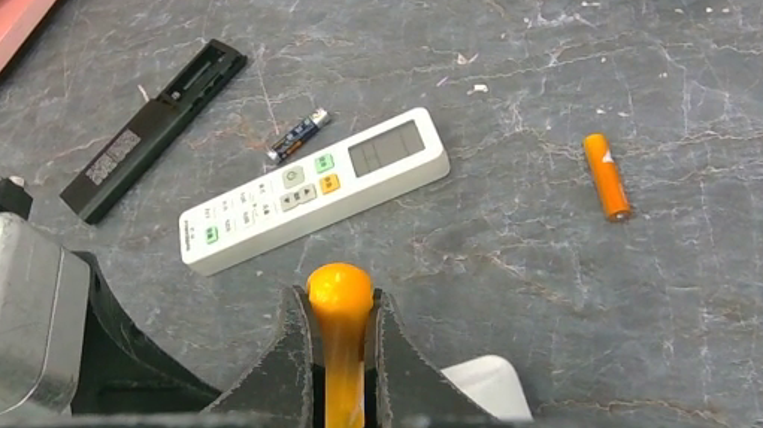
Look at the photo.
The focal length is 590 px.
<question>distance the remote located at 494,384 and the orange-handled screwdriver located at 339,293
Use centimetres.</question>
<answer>12.0 centimetres</answer>
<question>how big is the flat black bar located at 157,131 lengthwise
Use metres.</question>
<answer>0.147 metres</answer>
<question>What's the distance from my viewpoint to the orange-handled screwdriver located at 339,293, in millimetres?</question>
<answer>129 millimetres</answer>
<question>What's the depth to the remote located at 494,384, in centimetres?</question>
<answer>22.4 centimetres</answer>
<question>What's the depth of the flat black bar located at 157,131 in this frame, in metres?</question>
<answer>0.375 metres</answer>
